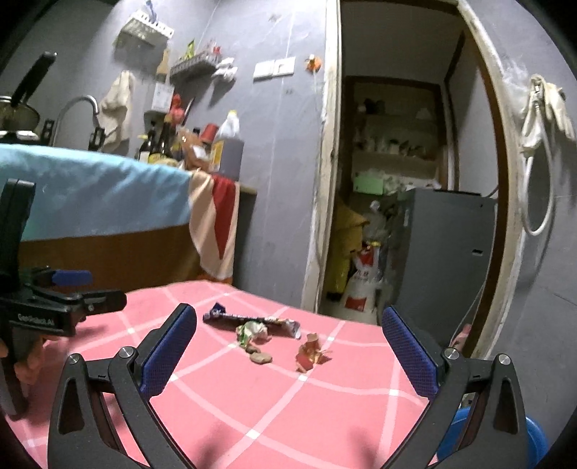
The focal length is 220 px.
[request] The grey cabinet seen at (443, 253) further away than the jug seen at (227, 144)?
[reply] Yes.
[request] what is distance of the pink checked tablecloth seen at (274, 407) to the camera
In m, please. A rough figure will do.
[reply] That's 0.17 metres.
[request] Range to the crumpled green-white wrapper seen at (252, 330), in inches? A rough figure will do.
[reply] The camera is 11 inches from the crumpled green-white wrapper seen at (252, 330).
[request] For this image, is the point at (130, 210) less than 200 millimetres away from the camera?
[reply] No.
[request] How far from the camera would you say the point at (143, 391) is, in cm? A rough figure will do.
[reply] The depth is 5 centimetres.
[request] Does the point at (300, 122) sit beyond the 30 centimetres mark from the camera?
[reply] Yes.
